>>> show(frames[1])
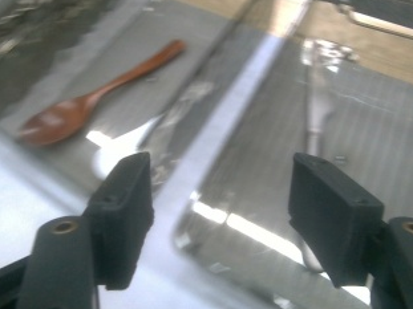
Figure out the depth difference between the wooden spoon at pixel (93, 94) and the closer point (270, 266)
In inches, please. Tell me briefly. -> Around 2.2 inches, I think.
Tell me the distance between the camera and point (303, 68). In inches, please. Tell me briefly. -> Close to 11.4 inches.
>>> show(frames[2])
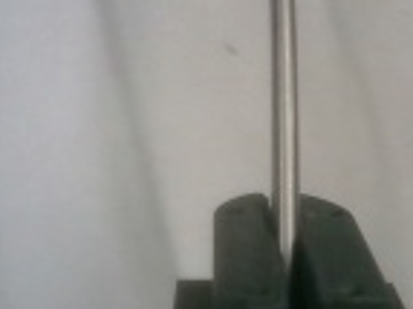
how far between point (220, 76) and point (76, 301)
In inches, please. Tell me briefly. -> approx 2.7 inches
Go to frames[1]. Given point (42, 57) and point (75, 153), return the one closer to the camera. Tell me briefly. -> Point (75, 153), I think.
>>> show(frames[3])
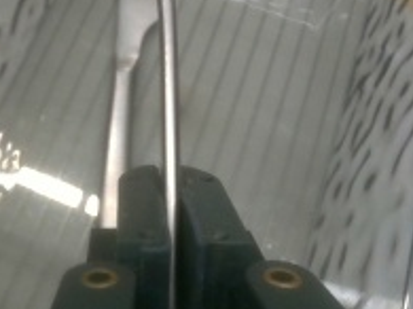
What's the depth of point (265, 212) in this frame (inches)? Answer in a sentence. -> The camera is 8.2 inches from point (265, 212).
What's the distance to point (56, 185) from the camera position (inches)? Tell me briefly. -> 7.6 inches or so.
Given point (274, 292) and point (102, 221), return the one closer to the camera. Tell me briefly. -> Closer: point (274, 292)
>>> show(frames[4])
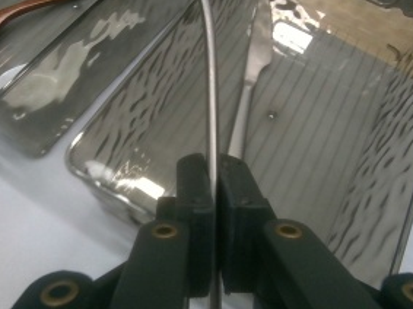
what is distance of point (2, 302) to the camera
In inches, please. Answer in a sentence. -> Its depth is about 7.1 inches.
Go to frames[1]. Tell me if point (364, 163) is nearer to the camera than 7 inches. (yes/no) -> No.
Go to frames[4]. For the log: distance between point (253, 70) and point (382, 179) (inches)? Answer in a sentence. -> They're about 5.0 inches apart.
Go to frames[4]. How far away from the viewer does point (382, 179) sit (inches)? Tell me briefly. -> Approximately 7.8 inches.
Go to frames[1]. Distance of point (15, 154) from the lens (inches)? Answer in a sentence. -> It's roughly 10.5 inches from the lens.
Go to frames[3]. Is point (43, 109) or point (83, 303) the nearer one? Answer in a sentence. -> The nearer one is point (83, 303).
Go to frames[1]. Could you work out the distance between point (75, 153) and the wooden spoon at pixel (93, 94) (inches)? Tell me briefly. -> approx 2.3 inches
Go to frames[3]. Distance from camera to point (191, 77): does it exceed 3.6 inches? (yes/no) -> Yes.
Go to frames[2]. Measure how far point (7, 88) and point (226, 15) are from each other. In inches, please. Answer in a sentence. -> I'd say 2.4 inches.
